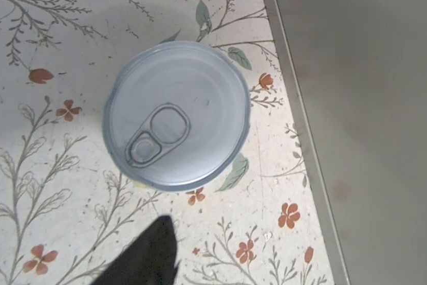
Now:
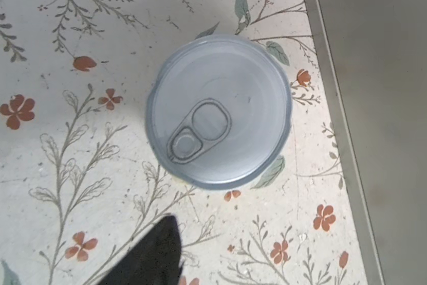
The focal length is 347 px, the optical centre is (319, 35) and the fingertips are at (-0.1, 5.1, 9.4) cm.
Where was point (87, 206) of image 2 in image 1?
[45, 218]
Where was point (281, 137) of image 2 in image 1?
[241, 137]
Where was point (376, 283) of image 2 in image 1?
[340, 275]
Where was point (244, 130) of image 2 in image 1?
[204, 132]
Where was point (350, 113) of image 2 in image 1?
[311, 113]
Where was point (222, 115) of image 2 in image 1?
[181, 119]
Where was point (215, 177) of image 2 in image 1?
[175, 179]
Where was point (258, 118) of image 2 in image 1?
[218, 120]
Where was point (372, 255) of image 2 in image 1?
[335, 248]
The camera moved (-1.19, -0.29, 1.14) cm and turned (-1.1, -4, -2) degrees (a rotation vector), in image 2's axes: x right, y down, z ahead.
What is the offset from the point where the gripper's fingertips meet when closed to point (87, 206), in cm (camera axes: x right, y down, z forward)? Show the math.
Match in image 1: (45, 218)
Lens distortion: small, but non-square pixels can throw off triangulation
Depth by eye ≈ 19.7 cm
Right of the camera ≈ -13.2 cm
Down from the camera ≈ 9.1 cm
From the fingertips = (right, down, depth) - fingertips = (-13.2, 9.1, 19.7) - (-0.1, 5.1, 9.4) = (-13.1, 4.0, 10.3) cm
Between the fingers? no
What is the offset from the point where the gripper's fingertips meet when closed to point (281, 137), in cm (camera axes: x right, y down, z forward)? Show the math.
Match in image 1: (241, 137)
Lens distortion: small
Without the rotation = (241, 137) rotated by (1.1, 4, 2) degrees = (263, 126)
Parallax in x = 263 - 281 = -18 px
Pixels from centre = 263 - 319 = -56 px
Depth = (focal length · move right - pixels from centre · move ahead) / parallax = (347 · (-1.19) - (-56) · 1.14) / (-18) = (-412.93 - (-63.84)) / (-18) = -349.09 / (-18) = 19.4 cm
Right of the camera ≈ -2.1 cm
Down from the camera ≈ 5.3 cm
From the fingertips = (right, down, depth) - fingertips = (-2.1, 5.3, 19.4) - (-0.1, 5.1, 9.4) = (-2.0, 0.2, 10.0) cm
Between the fingers? no
